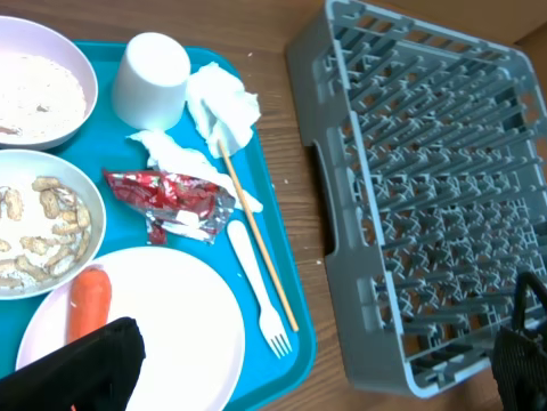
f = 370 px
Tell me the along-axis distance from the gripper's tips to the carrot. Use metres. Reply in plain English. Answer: About 0.18 m.
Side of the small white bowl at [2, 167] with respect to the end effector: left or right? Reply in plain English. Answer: left
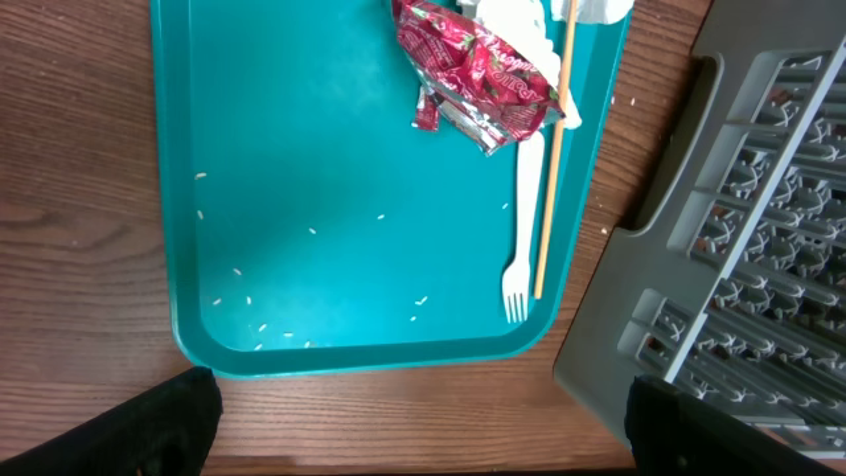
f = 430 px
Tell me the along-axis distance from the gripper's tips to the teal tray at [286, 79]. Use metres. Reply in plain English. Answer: About 0.21 m.
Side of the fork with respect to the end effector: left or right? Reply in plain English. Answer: right
